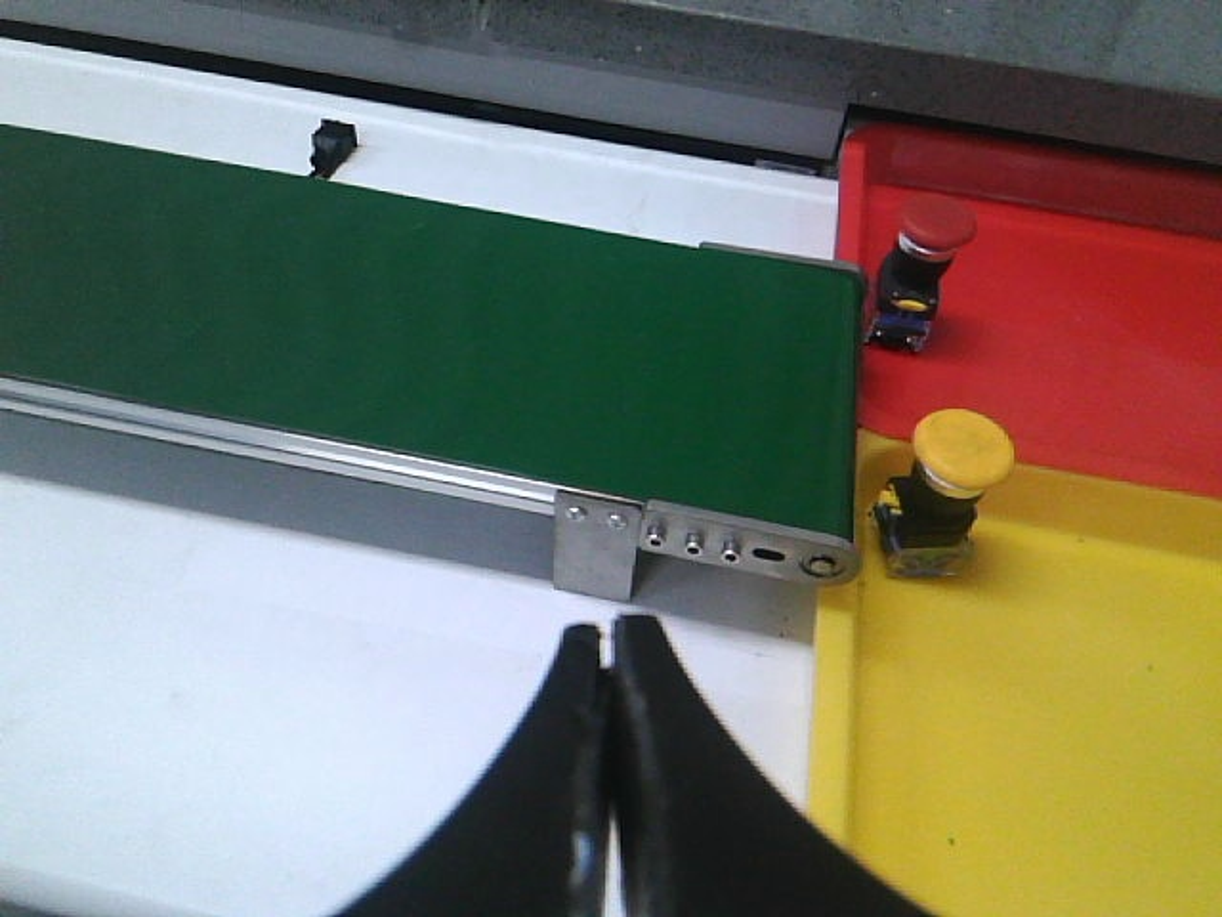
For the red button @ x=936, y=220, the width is 3 centimetres.
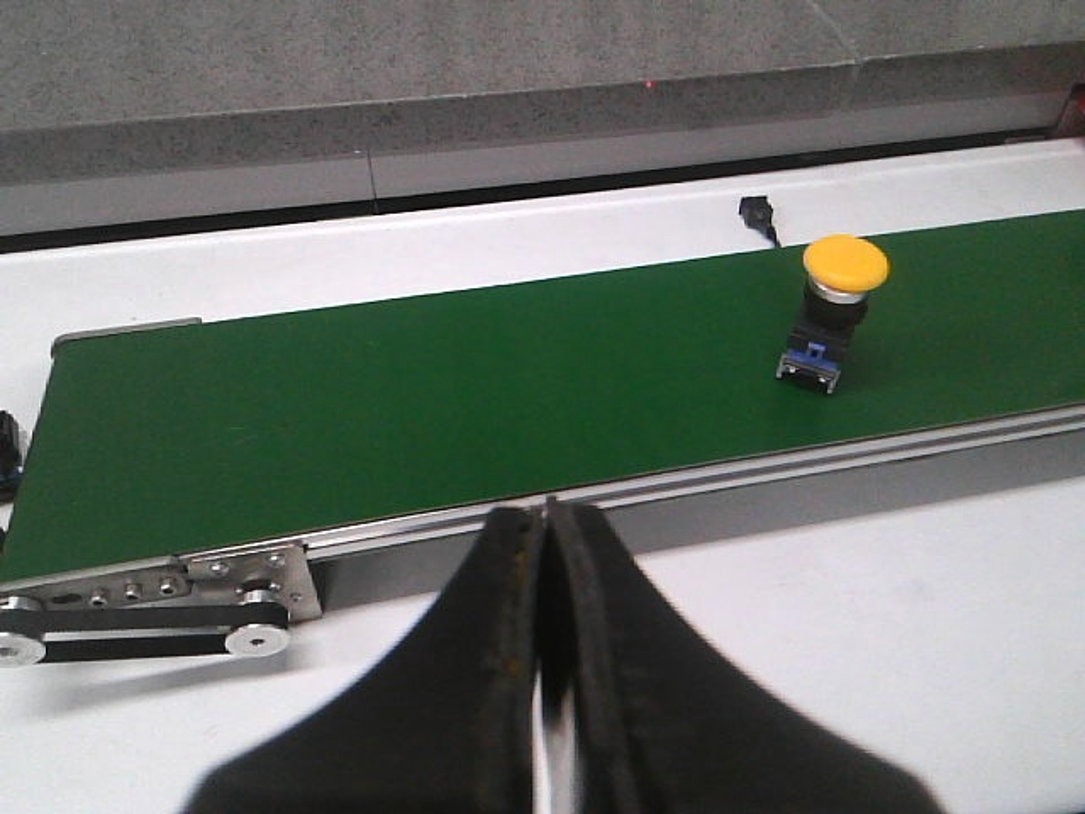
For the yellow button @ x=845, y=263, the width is 4 centimetres.
